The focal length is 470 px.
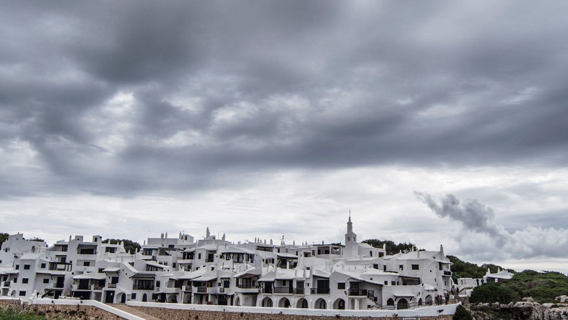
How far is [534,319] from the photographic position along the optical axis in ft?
201

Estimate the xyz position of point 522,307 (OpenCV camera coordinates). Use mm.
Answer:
(33456, 20771, 63460)

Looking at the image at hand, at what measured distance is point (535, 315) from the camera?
6147cm

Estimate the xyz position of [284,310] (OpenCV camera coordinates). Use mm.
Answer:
(153, 17720, 54802)

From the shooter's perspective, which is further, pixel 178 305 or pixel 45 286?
pixel 45 286

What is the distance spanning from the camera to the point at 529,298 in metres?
68.1

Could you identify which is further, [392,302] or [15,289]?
[15,289]

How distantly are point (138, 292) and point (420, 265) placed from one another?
4417cm

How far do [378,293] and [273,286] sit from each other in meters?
14.1

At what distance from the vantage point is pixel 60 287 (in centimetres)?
7784

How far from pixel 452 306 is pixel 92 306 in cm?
4716

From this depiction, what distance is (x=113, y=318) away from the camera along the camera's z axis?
60890mm

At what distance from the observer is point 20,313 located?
23.3 meters

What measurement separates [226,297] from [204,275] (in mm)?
5602

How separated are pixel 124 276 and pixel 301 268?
2834cm

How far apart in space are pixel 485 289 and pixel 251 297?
35.1 metres

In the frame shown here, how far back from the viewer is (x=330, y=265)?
69.4 meters

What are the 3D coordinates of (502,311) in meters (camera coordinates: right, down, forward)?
(31.41, 21.77, 65.32)

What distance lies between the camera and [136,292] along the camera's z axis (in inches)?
2939

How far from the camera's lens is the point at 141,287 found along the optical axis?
75.9m

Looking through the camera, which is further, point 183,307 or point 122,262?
point 122,262
